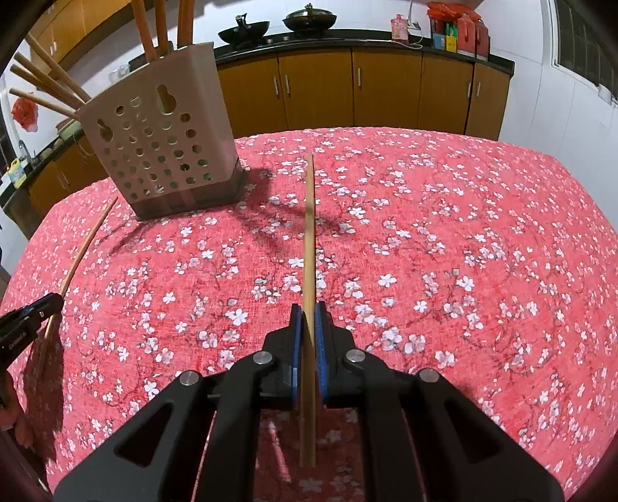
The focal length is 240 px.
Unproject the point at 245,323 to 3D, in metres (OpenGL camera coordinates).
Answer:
(-0.036, -0.042, -0.130)

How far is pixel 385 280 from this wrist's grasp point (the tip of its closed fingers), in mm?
50

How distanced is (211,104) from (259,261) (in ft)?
0.416

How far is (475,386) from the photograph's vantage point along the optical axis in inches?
3.48

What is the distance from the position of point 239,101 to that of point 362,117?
2.243 feet

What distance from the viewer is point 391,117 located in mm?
1177

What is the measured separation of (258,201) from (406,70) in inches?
52.13

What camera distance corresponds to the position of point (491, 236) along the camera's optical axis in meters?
0.153

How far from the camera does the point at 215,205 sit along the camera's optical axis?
206 mm

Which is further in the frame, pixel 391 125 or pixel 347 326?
pixel 391 125

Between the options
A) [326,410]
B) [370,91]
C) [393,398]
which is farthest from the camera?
[370,91]

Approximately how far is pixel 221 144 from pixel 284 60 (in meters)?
1.136

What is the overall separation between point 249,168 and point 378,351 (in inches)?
8.50

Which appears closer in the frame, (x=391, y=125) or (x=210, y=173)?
(x=210, y=173)

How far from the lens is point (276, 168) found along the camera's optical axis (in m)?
0.238

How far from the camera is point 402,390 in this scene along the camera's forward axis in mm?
64

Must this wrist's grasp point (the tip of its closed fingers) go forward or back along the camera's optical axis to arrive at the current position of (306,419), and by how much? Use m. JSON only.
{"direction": "back", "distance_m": 0.041}

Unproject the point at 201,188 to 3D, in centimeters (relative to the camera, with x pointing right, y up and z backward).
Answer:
(-9.5, 5.6, -19.2)

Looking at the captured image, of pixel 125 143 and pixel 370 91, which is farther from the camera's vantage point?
pixel 370 91

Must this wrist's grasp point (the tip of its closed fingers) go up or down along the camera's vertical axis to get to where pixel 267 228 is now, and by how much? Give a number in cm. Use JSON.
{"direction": "up", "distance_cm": 5.3}

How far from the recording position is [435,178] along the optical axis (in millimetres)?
209

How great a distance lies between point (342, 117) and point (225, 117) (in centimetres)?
120.9

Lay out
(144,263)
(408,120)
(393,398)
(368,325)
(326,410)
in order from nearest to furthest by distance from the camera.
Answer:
(393,398)
(326,410)
(368,325)
(144,263)
(408,120)

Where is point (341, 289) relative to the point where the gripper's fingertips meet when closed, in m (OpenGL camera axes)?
(0.019, 0.014, -0.010)

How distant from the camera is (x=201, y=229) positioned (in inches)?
7.38

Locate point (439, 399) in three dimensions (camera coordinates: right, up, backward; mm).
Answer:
(39, -45, -53)

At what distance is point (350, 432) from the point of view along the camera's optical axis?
0.087 meters
